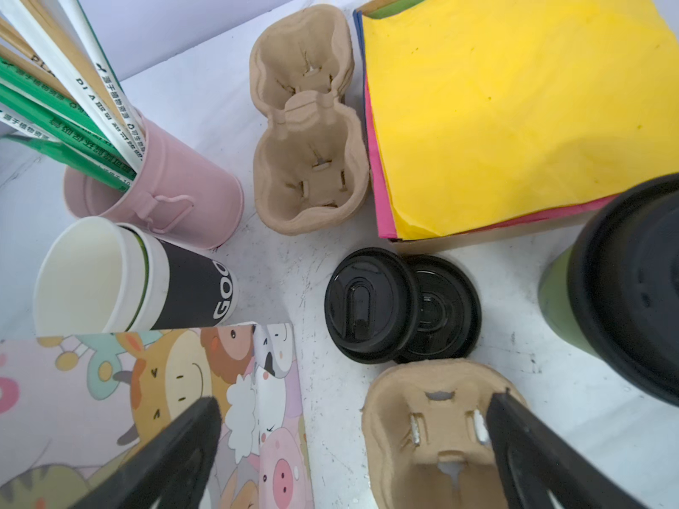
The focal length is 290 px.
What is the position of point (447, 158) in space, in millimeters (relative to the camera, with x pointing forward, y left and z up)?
(206, -80, 66)

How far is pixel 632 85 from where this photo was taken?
0.177m

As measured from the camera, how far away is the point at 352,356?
0.237 m

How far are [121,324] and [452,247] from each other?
9.75 inches

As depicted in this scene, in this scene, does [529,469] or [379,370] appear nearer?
[529,469]

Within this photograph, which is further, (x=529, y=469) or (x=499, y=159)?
(x=499, y=159)

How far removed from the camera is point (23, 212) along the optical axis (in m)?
0.470

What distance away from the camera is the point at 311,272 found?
284mm

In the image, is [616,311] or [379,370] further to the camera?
[379,370]

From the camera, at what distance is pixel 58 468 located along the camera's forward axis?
0.327 feet

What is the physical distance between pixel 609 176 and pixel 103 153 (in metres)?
0.393

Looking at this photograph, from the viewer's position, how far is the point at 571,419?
19.7 cm

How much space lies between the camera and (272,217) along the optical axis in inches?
9.82

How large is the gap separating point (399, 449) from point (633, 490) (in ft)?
0.490

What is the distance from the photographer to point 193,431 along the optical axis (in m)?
0.084

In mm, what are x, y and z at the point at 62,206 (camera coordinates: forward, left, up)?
(440, 411, 67)

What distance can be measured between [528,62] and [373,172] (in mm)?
134
